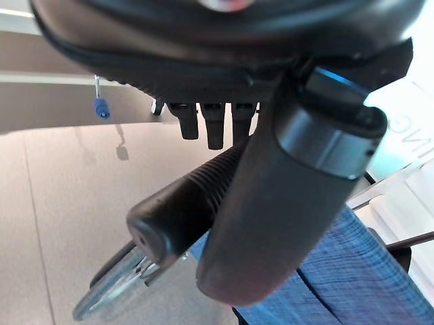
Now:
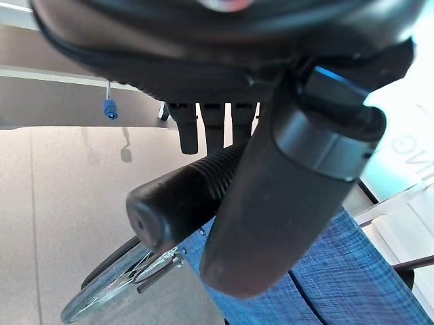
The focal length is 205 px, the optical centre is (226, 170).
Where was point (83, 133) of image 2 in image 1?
[77, 134]
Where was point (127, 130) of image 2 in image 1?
[121, 127]
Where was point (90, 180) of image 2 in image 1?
[88, 180]
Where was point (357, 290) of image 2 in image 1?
[356, 276]
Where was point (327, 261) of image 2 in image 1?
[327, 250]
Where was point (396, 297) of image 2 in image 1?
[393, 281]
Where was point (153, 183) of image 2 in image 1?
[152, 200]
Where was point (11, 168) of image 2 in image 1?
[8, 173]
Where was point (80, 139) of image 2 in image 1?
[74, 140]
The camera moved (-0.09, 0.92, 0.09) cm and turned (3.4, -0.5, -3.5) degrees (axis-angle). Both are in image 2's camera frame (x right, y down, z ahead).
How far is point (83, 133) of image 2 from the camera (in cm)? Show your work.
Same point in image 1: (77, 134)
Lens distortion: small
Corrected for the turn = (77, 134) rotated by (-3.4, 0.5, 3.5) degrees = (83, 138)
Parallax in y = 138 - 133 = 5 px, too small to triangulate
Depth ≈ 57.9 cm
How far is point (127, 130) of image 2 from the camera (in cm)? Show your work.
Same point in image 1: (121, 127)
Lens distortion: small
Corrected for the turn = (121, 127) rotated by (-3.4, 0.5, 3.5) degrees = (127, 134)
Parallax in y = 134 - 130 = 4 px, too small to triangulate
Depth ≈ 65.8 cm
